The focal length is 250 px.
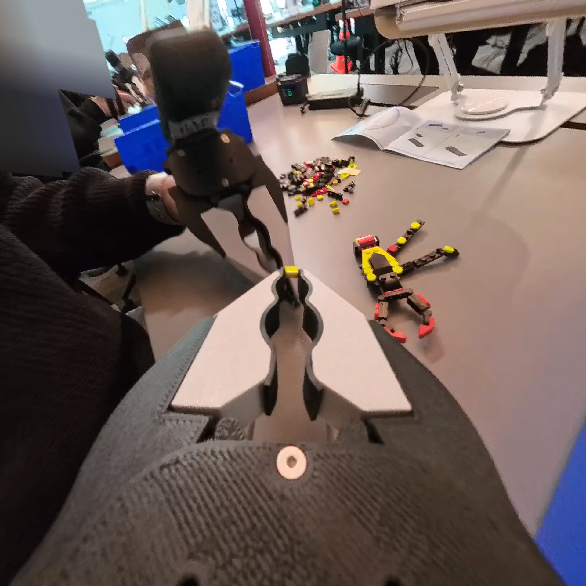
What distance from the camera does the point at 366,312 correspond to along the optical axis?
224mm

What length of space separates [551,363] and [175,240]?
1.445 feet

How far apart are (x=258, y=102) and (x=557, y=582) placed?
104.2 cm

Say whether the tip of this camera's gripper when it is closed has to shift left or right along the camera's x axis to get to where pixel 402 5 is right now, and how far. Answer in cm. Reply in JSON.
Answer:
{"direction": "right", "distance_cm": 15.1}

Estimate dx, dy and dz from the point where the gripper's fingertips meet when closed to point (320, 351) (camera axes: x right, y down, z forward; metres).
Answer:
(0.009, 0.034, -0.072)

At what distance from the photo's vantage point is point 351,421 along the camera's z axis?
0.066 m

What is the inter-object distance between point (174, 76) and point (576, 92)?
0.585m

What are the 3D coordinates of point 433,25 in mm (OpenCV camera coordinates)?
(182, -346, 318)

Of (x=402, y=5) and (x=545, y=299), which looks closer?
(x=545, y=299)

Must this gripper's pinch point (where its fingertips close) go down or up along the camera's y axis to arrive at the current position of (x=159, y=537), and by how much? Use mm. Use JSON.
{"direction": "down", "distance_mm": 55}

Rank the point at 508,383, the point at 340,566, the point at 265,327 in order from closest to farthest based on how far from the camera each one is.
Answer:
1. the point at 340,566
2. the point at 265,327
3. the point at 508,383

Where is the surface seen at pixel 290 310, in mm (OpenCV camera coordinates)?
(-3, 18, 246)

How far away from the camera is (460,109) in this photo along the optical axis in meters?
0.415

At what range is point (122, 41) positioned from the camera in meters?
3.053

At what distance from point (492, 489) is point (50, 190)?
0.444 metres

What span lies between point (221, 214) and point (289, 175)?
256 millimetres

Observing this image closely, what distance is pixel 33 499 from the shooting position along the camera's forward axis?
5.78 inches

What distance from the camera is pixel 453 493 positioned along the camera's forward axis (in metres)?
0.046

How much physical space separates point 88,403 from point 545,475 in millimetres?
300

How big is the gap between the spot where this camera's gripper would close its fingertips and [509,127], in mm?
432

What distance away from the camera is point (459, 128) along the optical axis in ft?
1.253

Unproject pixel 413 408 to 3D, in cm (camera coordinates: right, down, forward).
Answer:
(3.1, 3.0, 6.4)

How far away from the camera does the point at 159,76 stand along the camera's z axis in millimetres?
136

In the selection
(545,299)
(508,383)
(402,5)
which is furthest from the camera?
(402,5)

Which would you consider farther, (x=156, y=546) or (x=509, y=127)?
(x=509, y=127)

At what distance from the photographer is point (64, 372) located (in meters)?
0.190

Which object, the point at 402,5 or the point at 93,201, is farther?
the point at 402,5
